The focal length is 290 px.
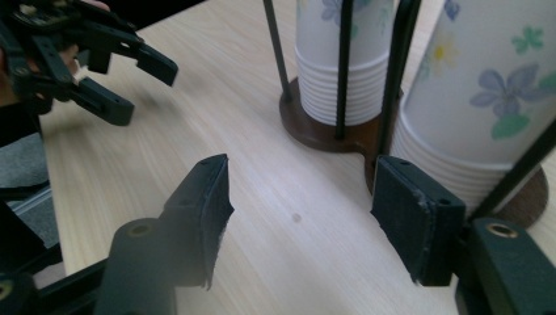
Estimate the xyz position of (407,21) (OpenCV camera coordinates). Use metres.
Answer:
(0.055, -0.057, 0.119)

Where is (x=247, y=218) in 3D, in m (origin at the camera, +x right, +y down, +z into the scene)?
(-0.022, 0.044, 0.205)

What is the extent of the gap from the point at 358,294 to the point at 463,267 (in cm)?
11.0

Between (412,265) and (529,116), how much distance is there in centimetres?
8.2

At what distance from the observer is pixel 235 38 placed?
373 mm

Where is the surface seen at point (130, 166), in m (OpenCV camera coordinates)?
(-0.132, 0.008, 0.256)

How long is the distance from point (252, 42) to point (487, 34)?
0.298 meters

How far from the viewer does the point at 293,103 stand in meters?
0.256

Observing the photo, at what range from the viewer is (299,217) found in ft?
0.651

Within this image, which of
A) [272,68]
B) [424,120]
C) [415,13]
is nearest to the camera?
[415,13]

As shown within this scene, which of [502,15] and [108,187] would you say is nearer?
[502,15]

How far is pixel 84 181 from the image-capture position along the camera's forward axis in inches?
9.92

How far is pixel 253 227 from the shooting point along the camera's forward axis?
7.85 inches

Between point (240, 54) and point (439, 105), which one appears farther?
point (240, 54)

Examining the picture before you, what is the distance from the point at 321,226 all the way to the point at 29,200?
140.5 centimetres

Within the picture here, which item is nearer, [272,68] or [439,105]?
[439,105]

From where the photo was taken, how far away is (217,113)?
0.283m

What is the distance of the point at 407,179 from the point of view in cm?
8.2

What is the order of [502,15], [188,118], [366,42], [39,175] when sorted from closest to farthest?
[502,15] < [366,42] < [188,118] < [39,175]

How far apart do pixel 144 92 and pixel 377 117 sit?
257 millimetres

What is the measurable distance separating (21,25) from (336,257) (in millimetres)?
271

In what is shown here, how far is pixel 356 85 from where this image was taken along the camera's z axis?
7.77 inches

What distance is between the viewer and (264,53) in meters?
0.340
